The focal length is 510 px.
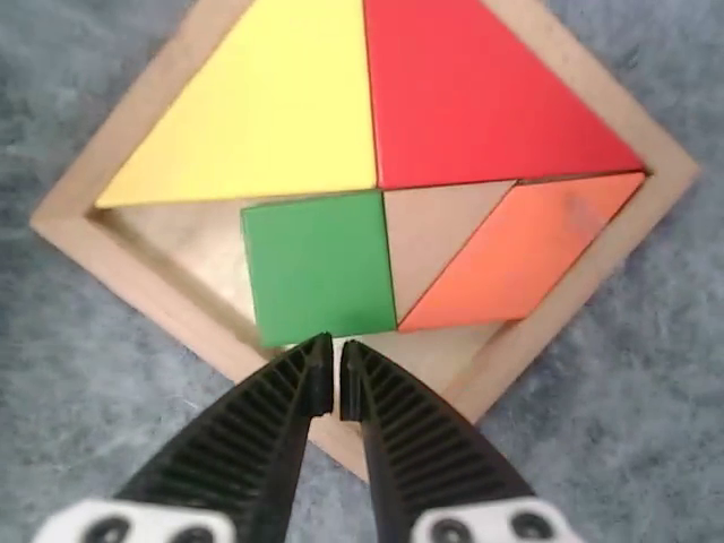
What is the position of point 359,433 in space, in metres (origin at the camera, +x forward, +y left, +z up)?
(0.140, -0.001, -0.046)

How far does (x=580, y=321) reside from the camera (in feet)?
0.482

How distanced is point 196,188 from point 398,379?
0.225 ft

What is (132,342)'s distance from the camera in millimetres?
142

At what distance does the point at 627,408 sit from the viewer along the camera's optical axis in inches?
5.95

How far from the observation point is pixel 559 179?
134 millimetres

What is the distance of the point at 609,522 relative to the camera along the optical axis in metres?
0.156

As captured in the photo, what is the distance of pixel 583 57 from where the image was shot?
130 millimetres

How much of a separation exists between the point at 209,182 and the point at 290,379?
54 mm

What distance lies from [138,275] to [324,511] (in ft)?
0.281

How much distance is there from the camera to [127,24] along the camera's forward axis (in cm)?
13.1

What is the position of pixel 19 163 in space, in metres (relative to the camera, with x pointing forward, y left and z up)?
(0.134, 0.088, 0.027)

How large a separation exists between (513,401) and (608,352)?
0.100 ft

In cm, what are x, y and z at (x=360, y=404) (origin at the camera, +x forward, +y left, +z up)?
(10.8, -0.1, -2.9)

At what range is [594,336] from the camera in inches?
5.81

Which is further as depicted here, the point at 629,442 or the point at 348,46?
the point at 629,442

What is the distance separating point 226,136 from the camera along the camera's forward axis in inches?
5.03

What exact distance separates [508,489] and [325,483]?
0.264 feet

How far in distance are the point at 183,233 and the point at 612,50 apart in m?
0.125
